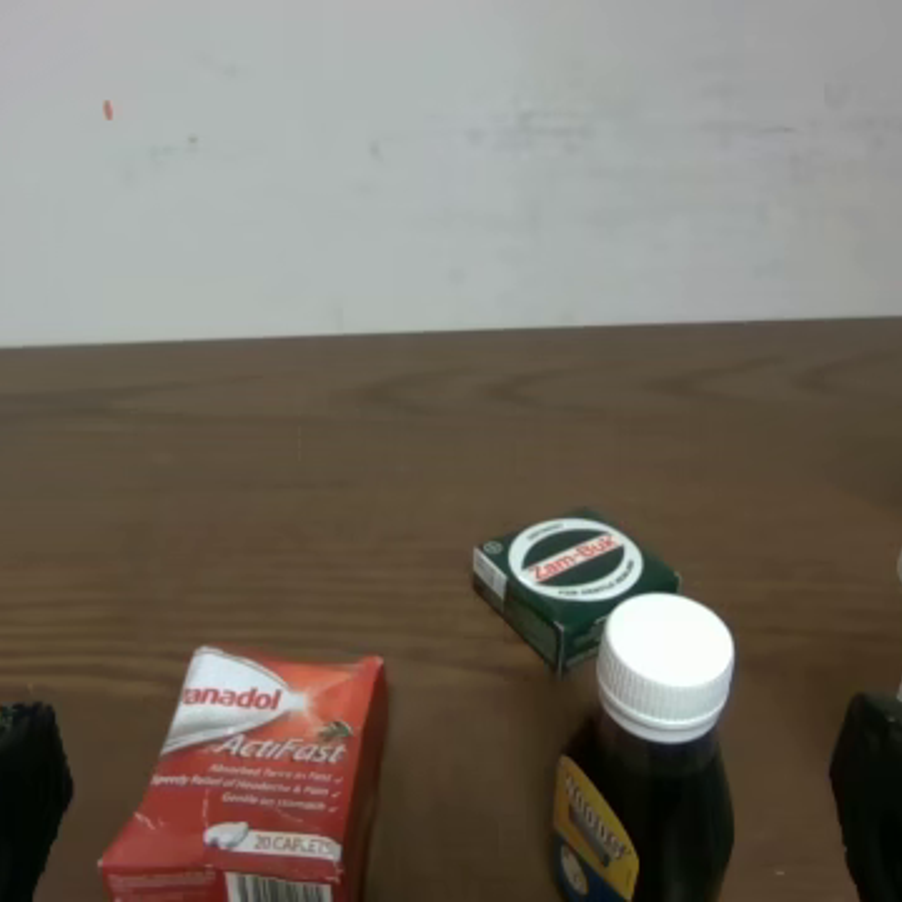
the white cap grasp width - 29 mm
the small green box depth value - 343 mm
